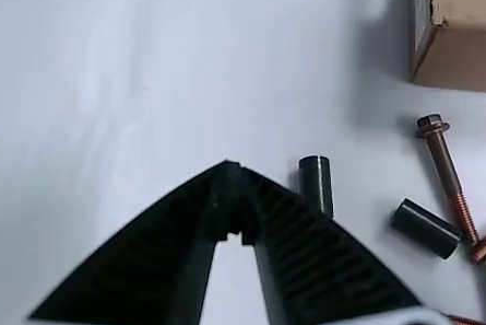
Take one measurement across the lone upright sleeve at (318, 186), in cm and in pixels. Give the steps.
Real size ≈ 1.8 cm
Opposite edges: (299, 188), (331, 186)
Size in the image = √((331 − 299)² + (188 − 186)²) = 32 px
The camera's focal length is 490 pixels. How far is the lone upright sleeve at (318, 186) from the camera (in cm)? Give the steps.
Depth = focal length × real size / size in the image = 490 × 1.8 / 32 = 27.6 cm
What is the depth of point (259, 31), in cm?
34.7
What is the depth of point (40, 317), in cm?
8.0
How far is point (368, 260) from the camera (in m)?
0.10
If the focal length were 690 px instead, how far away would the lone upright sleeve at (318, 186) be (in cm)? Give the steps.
Depth = focal length × real size / size in the image = 690 × 1.8 / 32 = 38.8 cm
